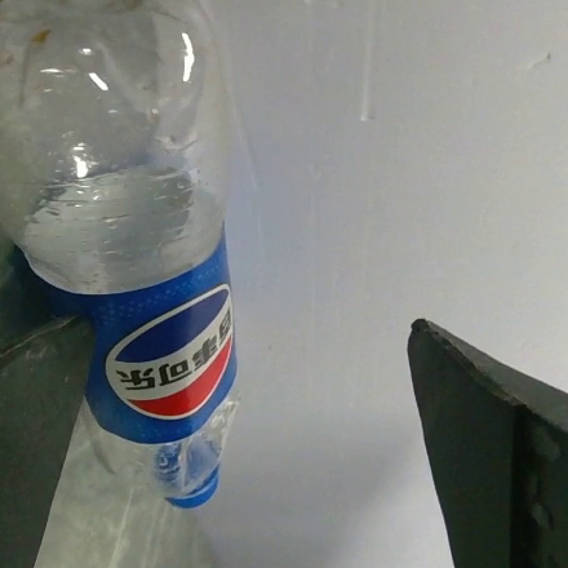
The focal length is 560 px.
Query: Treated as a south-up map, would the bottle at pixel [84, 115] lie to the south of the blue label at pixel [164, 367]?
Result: yes
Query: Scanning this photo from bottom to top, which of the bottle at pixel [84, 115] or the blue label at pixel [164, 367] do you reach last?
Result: the bottle
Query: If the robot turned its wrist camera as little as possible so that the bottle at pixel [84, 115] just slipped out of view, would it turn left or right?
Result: right
